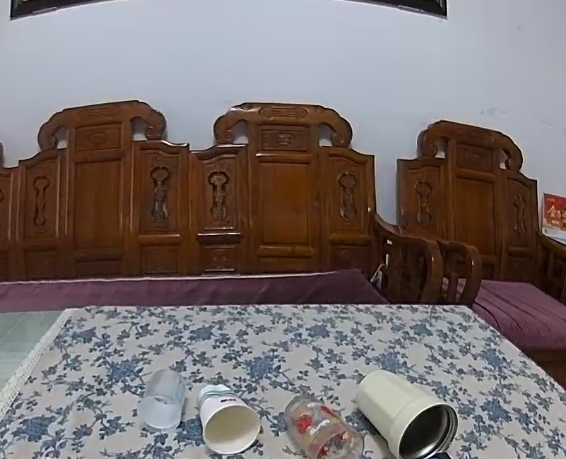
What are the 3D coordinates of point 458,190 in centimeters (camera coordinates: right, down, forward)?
(73.1, -19.4, 172.2)

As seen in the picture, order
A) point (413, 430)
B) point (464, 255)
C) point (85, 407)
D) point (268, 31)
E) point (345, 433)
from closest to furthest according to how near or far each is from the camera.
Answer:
point (345, 433)
point (413, 430)
point (85, 407)
point (464, 255)
point (268, 31)

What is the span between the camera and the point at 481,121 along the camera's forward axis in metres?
1.748

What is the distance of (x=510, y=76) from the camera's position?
1.727 meters

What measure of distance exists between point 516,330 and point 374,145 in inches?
35.86

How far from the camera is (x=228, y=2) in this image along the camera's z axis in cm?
158.1

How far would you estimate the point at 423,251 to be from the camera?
117.0 cm

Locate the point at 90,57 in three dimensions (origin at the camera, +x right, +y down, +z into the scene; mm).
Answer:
(-739, -742, 1554)

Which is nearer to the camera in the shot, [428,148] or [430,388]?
[430,388]

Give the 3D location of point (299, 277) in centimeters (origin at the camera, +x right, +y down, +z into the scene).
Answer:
(6.1, 17.2, 154.7)

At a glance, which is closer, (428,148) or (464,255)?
(464,255)

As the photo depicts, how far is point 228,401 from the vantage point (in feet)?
1.607

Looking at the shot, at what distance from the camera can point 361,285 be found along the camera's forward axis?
1.501 metres

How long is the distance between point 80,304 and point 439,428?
112.8cm

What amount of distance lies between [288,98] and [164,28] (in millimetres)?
567

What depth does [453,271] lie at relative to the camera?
1208mm

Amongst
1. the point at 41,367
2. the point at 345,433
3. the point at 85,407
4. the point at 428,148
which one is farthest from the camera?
the point at 428,148

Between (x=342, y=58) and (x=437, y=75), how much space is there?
41.0 cm

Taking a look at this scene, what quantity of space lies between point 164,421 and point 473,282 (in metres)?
0.933

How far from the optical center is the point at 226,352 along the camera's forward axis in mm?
749

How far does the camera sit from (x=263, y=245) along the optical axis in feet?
5.334

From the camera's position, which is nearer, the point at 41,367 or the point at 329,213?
the point at 41,367

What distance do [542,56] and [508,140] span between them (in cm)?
53.0
